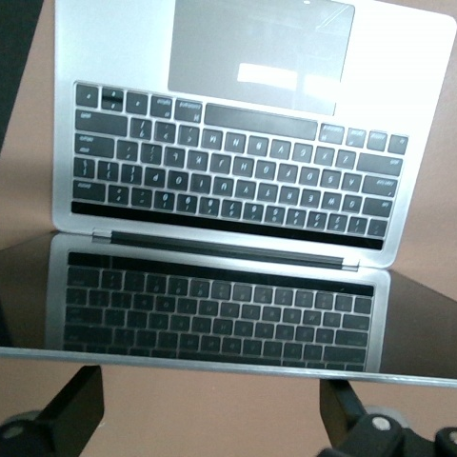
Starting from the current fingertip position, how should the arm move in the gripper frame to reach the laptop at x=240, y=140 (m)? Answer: right: 0.013; up: 0.124; forward: 0.145
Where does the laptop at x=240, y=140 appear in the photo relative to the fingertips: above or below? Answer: above
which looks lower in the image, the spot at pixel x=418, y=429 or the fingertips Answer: the spot at pixel x=418, y=429
